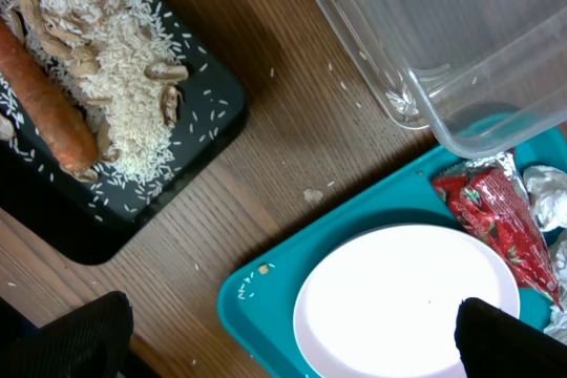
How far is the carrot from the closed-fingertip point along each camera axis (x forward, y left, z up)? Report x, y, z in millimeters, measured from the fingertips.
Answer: (128, 156, 80)
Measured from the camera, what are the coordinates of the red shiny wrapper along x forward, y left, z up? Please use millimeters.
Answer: (237, -135, -11)
